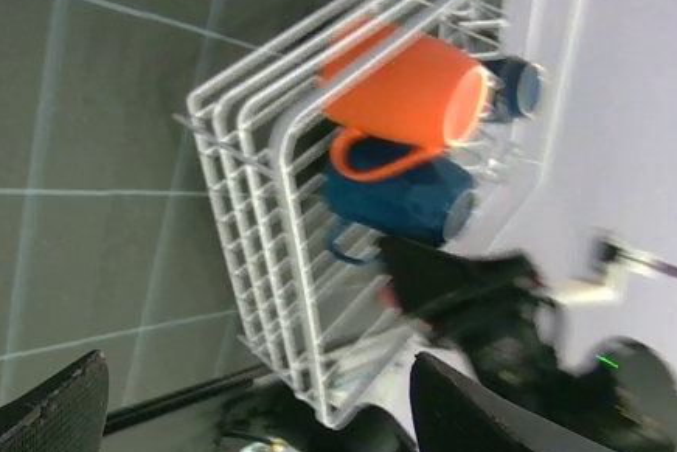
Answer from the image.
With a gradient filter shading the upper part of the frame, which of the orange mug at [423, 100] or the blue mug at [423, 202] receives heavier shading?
The orange mug.

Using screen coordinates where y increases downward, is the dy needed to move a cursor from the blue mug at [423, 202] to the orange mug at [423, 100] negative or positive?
Negative.

